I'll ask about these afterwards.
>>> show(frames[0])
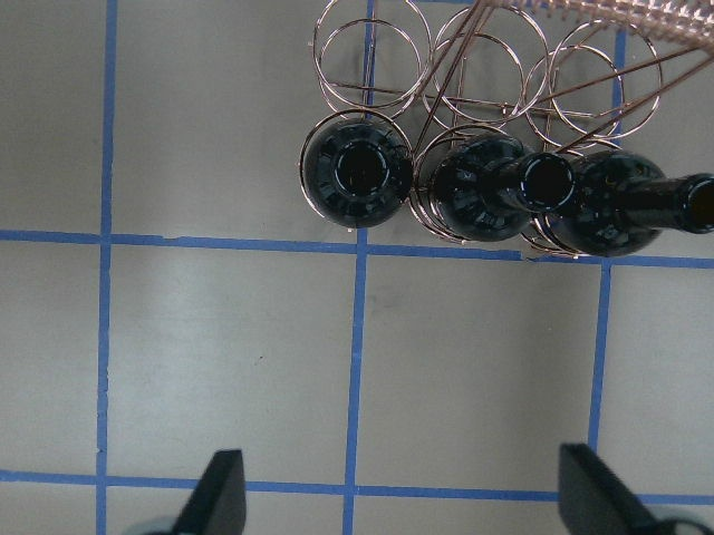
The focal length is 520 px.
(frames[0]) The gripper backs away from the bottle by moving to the left.
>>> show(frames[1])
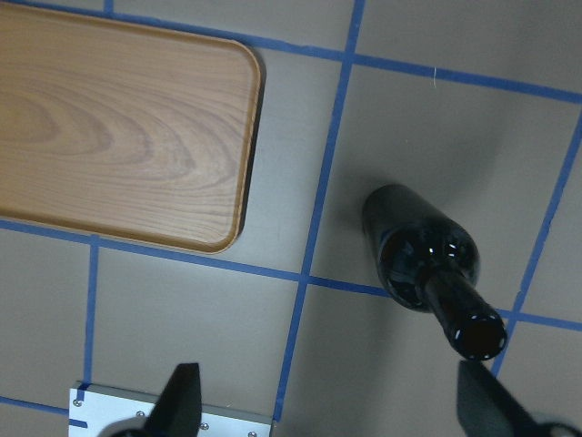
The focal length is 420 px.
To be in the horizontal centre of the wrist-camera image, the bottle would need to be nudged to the left.
